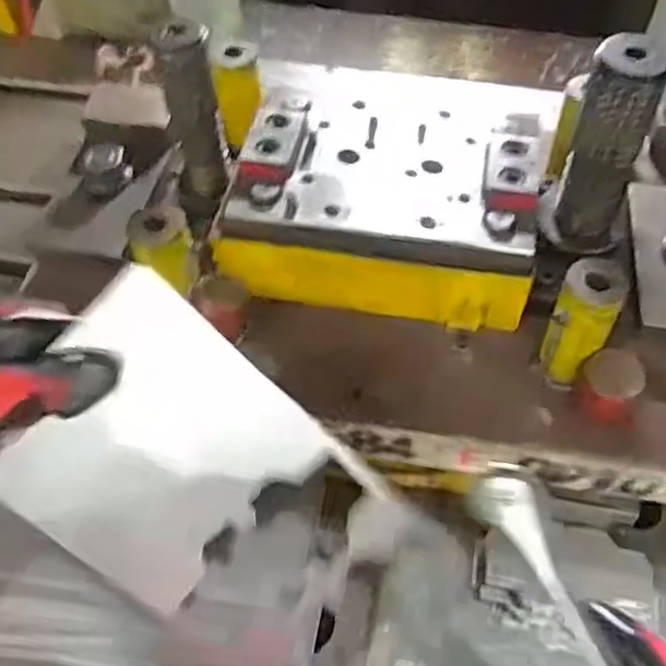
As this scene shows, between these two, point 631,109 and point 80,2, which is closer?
point 631,109

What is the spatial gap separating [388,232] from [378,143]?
92 millimetres

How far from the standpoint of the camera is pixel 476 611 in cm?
56.3

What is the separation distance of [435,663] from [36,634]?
0.955 ft

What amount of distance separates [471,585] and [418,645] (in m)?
0.06

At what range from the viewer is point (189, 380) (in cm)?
35.5

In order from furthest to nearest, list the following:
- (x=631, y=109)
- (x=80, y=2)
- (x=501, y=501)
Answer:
1. (x=80, y=2)
2. (x=631, y=109)
3. (x=501, y=501)

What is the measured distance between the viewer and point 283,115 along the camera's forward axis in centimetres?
57.4

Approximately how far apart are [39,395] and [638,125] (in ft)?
1.26

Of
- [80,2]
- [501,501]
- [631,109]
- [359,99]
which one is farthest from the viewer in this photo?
[80,2]

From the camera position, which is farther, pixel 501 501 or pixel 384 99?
pixel 384 99

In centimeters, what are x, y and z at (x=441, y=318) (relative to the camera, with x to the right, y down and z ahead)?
(8.3, -1.1, 56.2)

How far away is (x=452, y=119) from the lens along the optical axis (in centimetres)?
58.2

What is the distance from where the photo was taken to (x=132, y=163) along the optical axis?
65.2 cm

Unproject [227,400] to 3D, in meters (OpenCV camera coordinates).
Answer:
(-0.051, 0.032, 0.364)

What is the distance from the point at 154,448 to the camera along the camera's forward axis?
1.190 feet

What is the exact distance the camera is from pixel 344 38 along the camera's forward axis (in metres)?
1.37

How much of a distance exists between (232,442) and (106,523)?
7.2 cm

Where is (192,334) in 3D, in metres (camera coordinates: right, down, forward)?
(-0.066, 0.001, 0.349)

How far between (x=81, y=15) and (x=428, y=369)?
0.73m

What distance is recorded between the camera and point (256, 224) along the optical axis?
527 millimetres

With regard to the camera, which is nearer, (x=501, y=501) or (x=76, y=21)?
(x=501, y=501)

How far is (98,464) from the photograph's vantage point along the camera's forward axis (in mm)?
362
